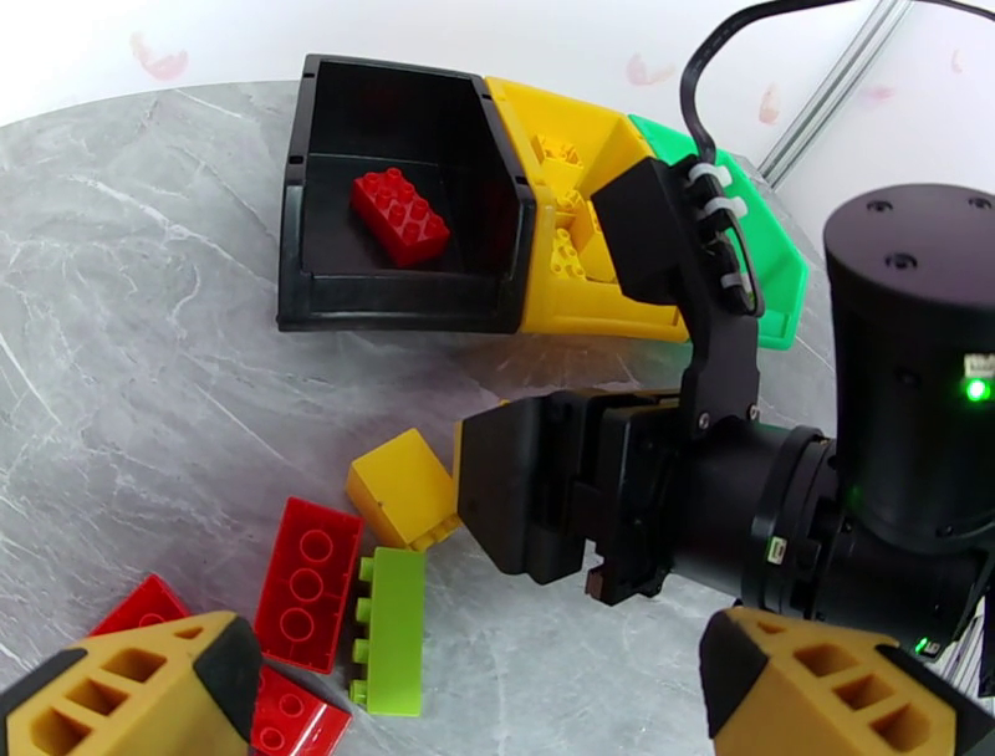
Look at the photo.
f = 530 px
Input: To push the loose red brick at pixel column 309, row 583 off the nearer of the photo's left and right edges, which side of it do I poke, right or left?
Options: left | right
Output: right
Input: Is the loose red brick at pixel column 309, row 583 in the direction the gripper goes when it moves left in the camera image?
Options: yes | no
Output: yes
